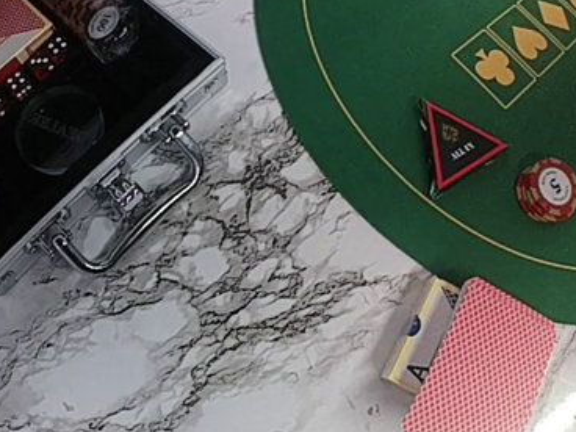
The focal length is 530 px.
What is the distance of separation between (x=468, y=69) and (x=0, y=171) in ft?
1.082

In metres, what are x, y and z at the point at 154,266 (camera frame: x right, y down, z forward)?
(-0.080, 0.031, 0.309)

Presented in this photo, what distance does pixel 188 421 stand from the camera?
0.932 ft

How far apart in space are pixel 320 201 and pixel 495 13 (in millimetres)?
215

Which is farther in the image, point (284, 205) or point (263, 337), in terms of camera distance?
point (284, 205)

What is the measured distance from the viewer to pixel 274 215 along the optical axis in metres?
0.322

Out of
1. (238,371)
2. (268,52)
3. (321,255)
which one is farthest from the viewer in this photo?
(268,52)

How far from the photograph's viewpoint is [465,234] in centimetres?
32.2

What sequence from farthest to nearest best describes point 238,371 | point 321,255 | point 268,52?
1. point 268,52
2. point 321,255
3. point 238,371

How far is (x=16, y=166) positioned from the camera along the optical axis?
31.0cm

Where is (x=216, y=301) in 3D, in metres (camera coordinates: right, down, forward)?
(-0.042, 0.050, 0.305)

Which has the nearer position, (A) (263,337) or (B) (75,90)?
(A) (263,337)

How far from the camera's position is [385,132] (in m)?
0.340

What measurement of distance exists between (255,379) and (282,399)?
19 mm

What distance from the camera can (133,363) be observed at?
11.49 inches

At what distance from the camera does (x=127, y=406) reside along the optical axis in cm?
28.5

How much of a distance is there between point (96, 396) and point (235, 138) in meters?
0.182

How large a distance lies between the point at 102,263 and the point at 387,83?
0.723ft

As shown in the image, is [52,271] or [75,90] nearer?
[52,271]

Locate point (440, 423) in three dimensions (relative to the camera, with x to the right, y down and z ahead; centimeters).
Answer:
(8.1, 10.8, 25.6)

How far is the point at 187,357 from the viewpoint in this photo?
11.61 inches

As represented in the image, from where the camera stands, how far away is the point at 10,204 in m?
0.302

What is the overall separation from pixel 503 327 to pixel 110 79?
0.939ft
